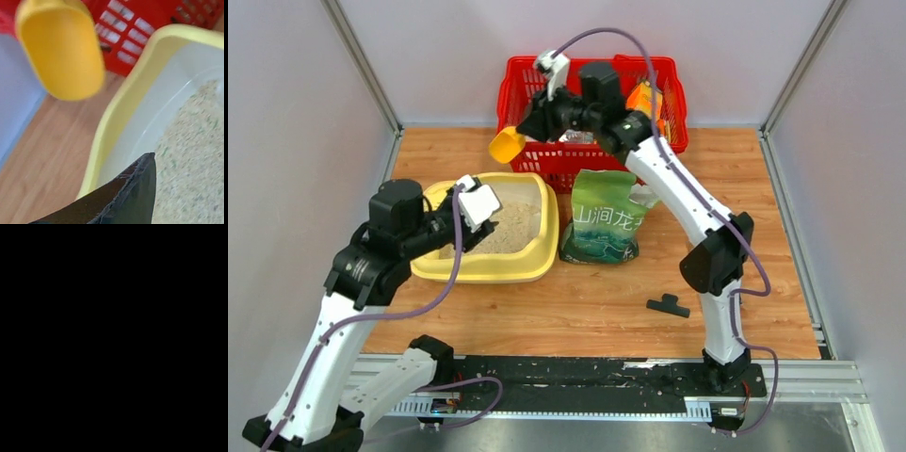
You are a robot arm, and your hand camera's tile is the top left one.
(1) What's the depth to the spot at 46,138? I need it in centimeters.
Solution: 70.8 cm
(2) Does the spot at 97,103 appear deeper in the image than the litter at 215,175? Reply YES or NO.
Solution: YES
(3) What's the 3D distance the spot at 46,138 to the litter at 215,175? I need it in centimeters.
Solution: 36.2 cm
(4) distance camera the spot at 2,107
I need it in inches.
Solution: 29.2 in
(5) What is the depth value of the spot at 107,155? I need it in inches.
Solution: 18.2 in
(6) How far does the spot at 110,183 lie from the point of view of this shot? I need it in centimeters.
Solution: 10.9 cm
